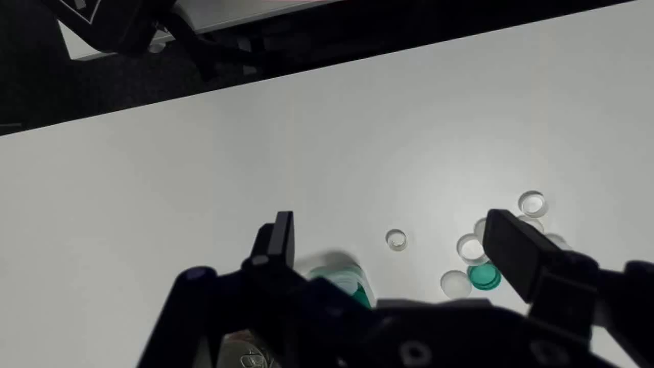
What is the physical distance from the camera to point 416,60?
43.5cm

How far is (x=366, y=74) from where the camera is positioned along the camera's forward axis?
1.470 feet

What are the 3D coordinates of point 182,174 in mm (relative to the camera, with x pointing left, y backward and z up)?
(209, -523, 14)

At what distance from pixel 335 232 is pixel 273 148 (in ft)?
0.49

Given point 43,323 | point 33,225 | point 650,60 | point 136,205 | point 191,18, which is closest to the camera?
point 650,60

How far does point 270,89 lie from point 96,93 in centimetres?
118.9

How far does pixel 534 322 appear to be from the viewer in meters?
0.08

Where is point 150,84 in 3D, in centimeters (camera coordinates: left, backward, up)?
(62.9, -128.9, 36.7)

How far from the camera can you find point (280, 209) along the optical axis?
0.51 meters

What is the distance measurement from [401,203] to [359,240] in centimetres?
8.2

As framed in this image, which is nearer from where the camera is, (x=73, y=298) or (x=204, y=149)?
(x=204, y=149)

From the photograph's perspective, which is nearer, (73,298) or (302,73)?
(302,73)

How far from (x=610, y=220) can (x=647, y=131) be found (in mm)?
114

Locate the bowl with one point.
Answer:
(345, 281)

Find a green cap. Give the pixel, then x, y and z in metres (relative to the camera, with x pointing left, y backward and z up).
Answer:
(485, 276), at (-0.227, -0.486, -0.130)

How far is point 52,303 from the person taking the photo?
62.7cm

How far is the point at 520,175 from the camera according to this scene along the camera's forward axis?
44.7 cm

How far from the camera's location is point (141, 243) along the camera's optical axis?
0.57 m

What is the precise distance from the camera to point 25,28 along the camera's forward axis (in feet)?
4.34
